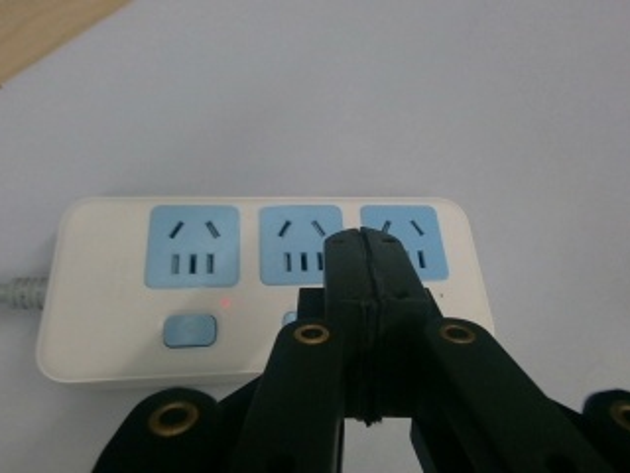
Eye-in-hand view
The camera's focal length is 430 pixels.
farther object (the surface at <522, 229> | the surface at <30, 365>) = the surface at <522, 229>
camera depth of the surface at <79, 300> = 15.2 cm
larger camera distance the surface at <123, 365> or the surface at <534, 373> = the surface at <534, 373>
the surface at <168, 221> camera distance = 16.7 cm
